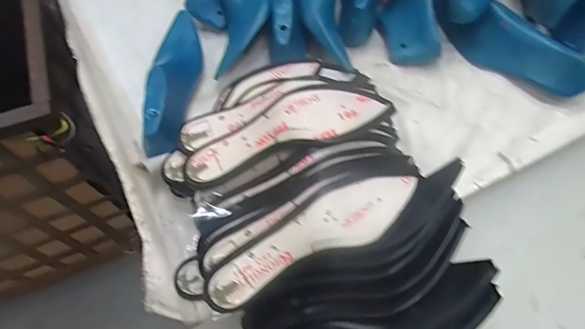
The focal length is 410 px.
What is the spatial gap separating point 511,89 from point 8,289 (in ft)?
4.230

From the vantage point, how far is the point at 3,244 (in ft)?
3.047

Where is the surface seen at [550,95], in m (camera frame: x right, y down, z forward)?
(0.360, -0.096, 0.569)

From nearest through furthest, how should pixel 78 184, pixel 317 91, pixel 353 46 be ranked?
pixel 317 91
pixel 353 46
pixel 78 184

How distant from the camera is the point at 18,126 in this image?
0.658 meters

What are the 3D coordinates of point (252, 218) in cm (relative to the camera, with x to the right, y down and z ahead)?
(-4.0, 5.3, 40.5)

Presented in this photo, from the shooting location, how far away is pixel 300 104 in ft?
1.432

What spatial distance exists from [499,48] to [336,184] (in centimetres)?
36.3

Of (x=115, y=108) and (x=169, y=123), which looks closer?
(x=169, y=123)

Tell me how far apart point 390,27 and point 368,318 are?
0.425 meters

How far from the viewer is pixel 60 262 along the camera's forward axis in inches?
43.12

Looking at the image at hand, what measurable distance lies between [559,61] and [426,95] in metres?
0.176

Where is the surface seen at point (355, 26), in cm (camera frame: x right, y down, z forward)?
(9.4, -20.5, 60.9)

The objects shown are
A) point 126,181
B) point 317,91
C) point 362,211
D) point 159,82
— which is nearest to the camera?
point 362,211

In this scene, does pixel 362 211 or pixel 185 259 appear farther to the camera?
pixel 185 259

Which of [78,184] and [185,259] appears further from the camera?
[78,184]

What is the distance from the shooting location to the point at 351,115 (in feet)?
1.447

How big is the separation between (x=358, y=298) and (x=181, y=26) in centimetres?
48.1

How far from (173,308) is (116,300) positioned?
1.073m

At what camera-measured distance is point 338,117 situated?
43.7 centimetres

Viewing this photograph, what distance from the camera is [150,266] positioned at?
51.9cm

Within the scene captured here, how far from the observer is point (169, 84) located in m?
0.518

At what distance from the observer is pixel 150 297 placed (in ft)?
1.522
